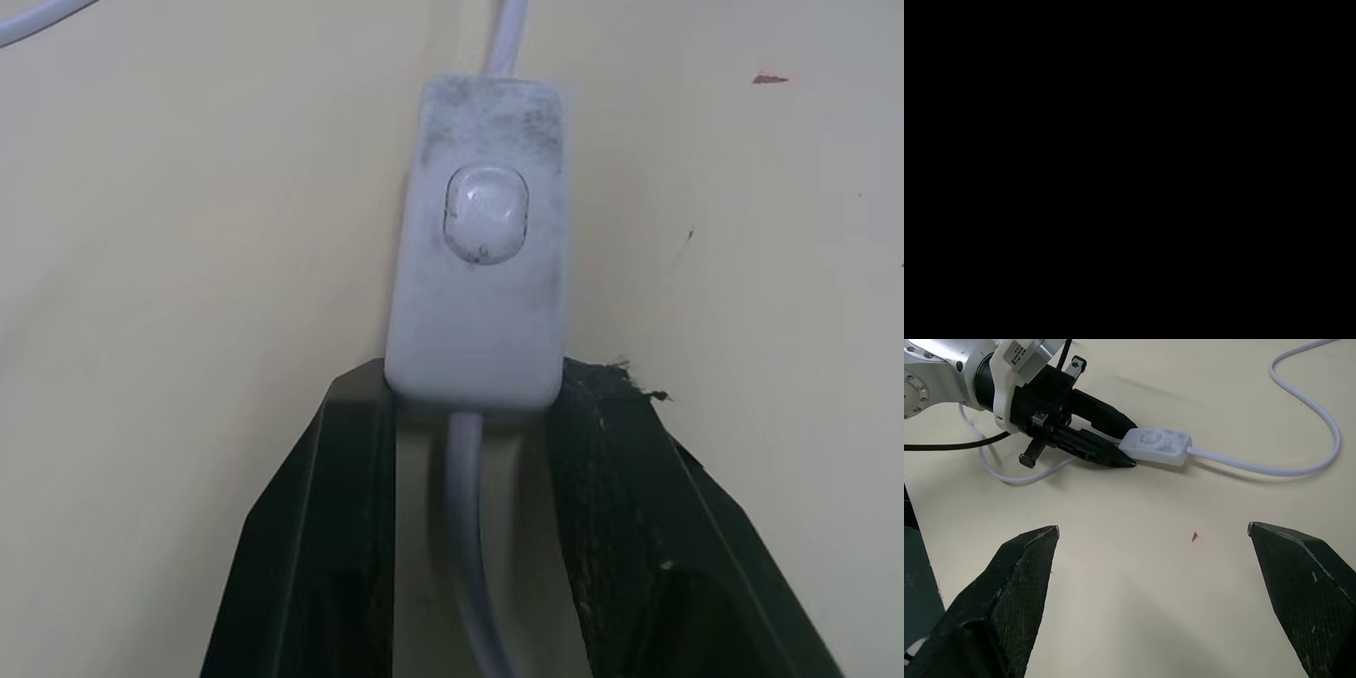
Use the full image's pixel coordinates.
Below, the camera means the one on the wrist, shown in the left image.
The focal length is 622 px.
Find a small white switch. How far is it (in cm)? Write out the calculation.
Location: (480, 256)
Endpoints: (444, 212), (525, 218)
Span in pixels = √((525 − 444)² + (218 − 212)²) = 81 px
True span ≈ 1.1 cm
Distance from the camera = focal length × true span ÷ span in pixels = 622 × 1.1 ÷ 81 = 8.4 cm
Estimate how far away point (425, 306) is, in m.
0.083
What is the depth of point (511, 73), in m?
0.126
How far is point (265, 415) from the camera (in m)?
0.104
